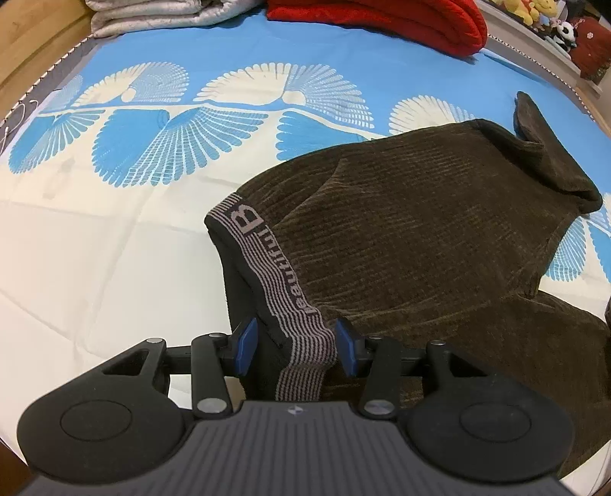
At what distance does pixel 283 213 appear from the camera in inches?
10.49

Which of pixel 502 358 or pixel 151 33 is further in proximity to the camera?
pixel 151 33

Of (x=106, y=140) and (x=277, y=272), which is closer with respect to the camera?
(x=277, y=272)

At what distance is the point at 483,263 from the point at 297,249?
0.684 ft

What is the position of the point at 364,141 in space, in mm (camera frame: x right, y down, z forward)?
(80, -139, 328)

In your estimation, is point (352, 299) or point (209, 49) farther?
point (209, 49)

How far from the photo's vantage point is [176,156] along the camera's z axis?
322 mm

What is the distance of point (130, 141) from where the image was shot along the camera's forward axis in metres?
0.34

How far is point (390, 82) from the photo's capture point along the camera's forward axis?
16.97 inches

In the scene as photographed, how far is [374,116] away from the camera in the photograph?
37.8cm

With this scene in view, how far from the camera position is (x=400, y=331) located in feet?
0.75

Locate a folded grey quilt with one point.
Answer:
(152, 15)

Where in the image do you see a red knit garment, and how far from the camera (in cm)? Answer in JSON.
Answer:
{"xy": [382, 18], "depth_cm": 50.0}

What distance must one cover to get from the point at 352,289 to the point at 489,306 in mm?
154

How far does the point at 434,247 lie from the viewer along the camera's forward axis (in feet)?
0.91

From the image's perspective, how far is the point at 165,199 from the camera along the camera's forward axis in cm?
29.4

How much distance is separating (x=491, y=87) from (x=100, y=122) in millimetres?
847

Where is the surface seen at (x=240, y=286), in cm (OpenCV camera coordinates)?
(-5.2, 2.8, 24.2)

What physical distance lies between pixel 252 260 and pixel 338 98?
30.6 centimetres
